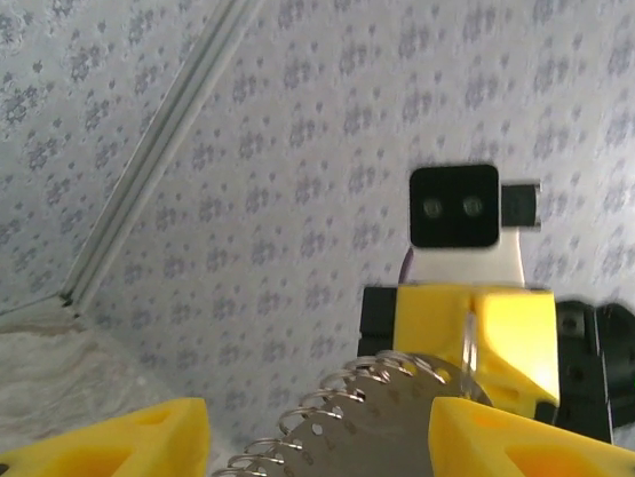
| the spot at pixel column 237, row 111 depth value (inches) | 28 |
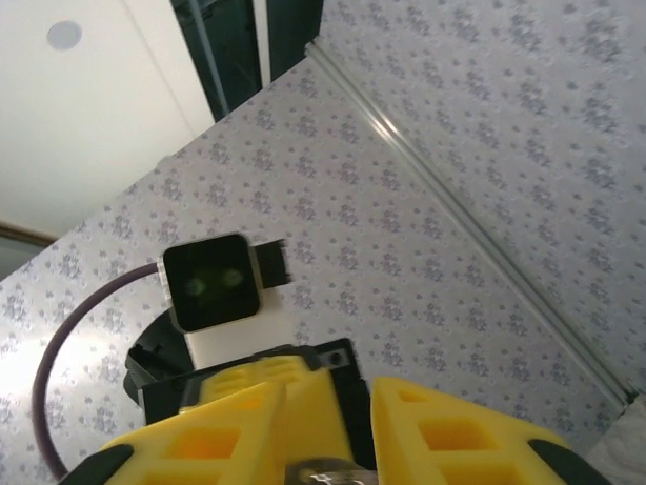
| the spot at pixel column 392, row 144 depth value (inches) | 34 |
